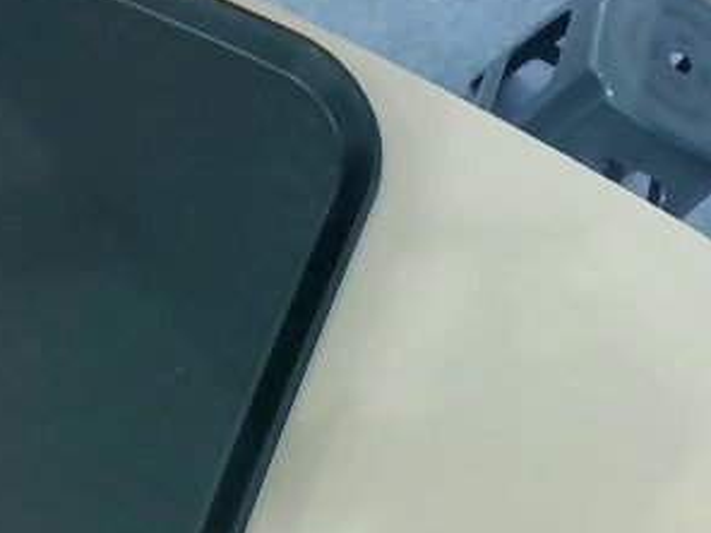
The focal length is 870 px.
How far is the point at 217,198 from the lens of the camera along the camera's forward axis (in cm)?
35.7

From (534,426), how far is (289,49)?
0.654 feet

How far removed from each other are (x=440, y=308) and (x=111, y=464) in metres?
0.153

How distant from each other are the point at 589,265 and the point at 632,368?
0.053 metres

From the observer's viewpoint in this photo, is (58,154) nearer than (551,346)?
Yes

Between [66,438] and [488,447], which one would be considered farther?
[488,447]

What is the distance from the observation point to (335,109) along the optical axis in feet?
1.253

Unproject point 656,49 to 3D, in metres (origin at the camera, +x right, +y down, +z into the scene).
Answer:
(0.390, -0.297, 1.080)

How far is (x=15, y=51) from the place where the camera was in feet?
1.154

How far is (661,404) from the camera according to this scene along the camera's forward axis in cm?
39.1

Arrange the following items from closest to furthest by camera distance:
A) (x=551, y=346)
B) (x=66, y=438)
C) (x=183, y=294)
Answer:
(x=66, y=438), (x=183, y=294), (x=551, y=346)

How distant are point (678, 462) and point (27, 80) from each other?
0.343 metres

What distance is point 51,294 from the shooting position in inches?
12.86

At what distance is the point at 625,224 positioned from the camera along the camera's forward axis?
41.5cm

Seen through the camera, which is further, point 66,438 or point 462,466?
point 462,466

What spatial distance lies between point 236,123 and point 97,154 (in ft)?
0.199

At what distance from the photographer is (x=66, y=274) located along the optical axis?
0.331 meters

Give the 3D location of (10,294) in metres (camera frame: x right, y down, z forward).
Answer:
(-0.135, 0.008, 0.322)

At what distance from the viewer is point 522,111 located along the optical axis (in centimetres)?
120.9

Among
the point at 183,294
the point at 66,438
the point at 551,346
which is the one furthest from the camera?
the point at 551,346

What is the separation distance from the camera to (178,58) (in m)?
0.371

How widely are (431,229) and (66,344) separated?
0.164 metres

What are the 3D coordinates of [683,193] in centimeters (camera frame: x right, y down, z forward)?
(44.7, -11.0, 113.7)
